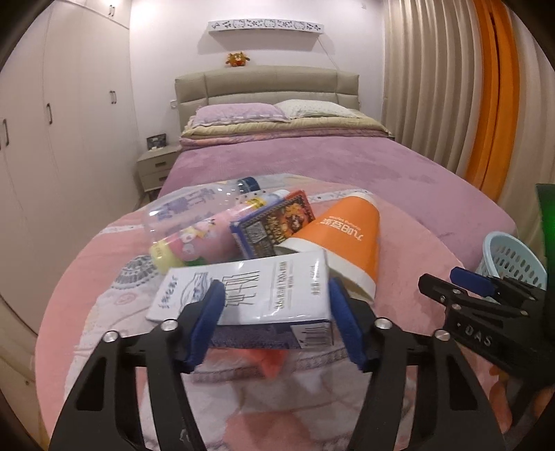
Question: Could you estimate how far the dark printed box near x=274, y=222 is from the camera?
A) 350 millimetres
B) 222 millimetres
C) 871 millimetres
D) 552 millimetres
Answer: B

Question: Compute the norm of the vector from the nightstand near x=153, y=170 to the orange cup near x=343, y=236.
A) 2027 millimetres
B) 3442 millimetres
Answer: A

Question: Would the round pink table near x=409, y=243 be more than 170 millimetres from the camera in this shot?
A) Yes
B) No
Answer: A

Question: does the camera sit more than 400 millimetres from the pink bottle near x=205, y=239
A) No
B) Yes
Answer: A

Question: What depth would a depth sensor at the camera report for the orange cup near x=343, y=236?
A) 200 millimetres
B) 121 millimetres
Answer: A

